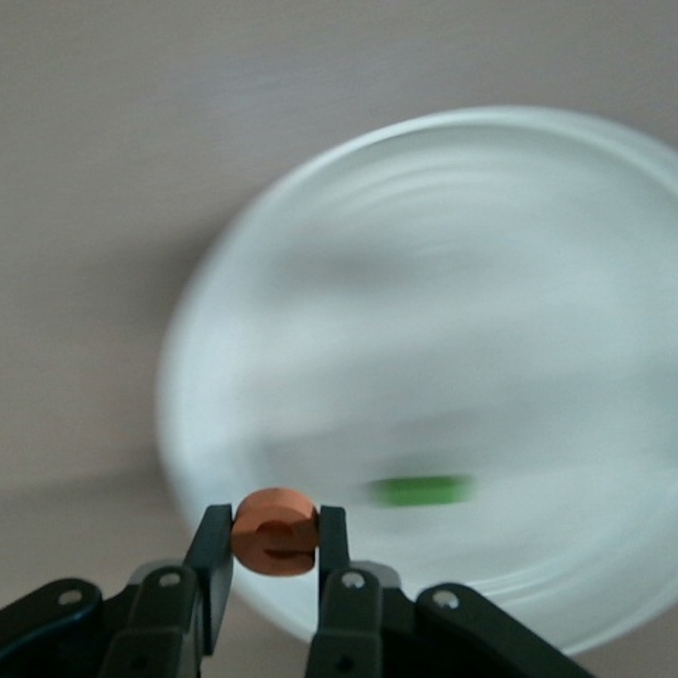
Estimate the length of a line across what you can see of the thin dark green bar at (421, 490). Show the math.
Physical span ~ 3.8 cm
Opposite edges: (370, 494), (472, 488)
Span in the image = sqrt((472 - 370)**2 + (494 - 488)**2) = 102 px
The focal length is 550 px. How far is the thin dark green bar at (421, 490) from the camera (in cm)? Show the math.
Distance = focal length * physical span / span in the image = 550 * 3.8 / 102 = 20.5 cm
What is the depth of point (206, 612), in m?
0.125
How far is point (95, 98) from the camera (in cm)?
18.2
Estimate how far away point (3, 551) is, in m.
0.231
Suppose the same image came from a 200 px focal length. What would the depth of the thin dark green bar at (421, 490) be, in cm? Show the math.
Distance = focal length * physical span / span in the image = 200 * 3.8 / 102 = 7.5 cm
